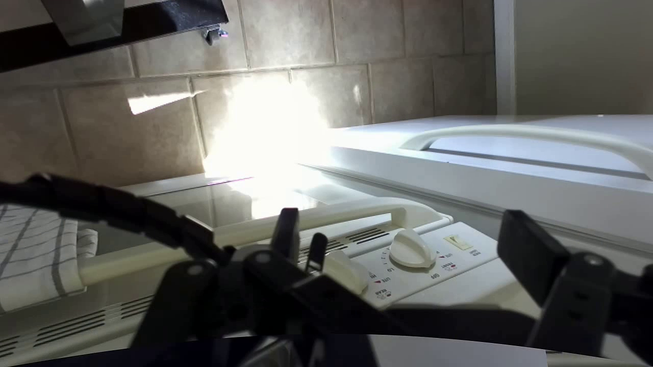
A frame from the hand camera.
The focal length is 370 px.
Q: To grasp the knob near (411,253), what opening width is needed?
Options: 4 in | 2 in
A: 2 in
